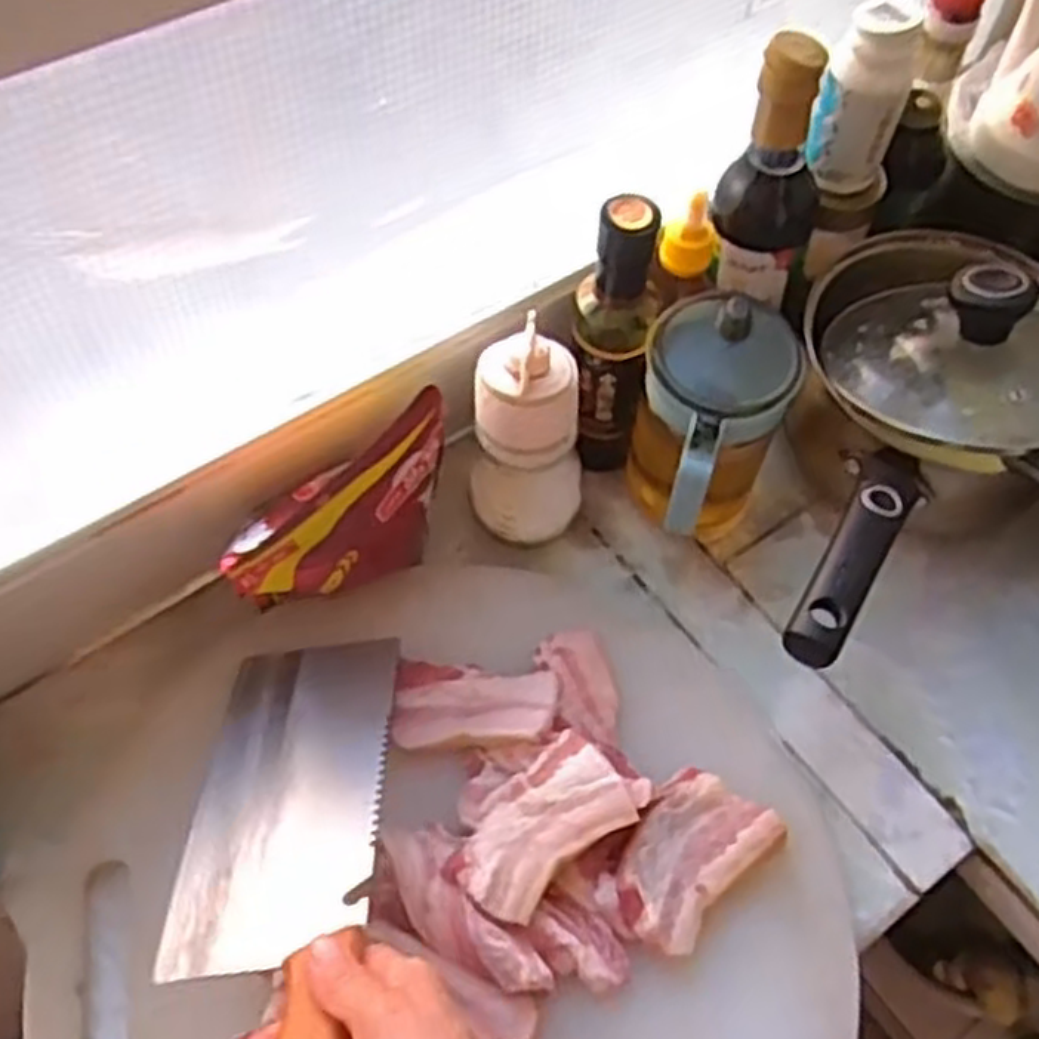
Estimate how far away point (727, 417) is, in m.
0.628
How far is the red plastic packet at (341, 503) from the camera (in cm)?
59.5
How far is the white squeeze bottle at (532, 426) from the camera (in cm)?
64.7
